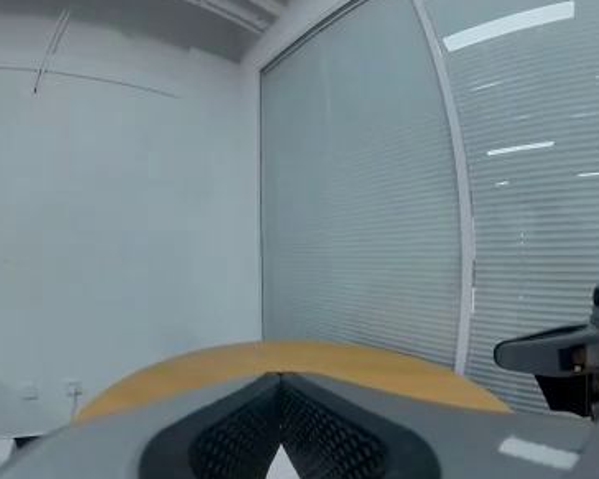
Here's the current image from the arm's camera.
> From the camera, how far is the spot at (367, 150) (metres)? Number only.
1.025
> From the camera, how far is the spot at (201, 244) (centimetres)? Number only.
155.3
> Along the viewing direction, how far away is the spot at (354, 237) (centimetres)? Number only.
105.8
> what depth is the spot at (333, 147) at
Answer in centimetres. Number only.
115.7
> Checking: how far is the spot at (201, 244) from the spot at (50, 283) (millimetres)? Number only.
926
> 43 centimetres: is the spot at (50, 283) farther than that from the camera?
yes
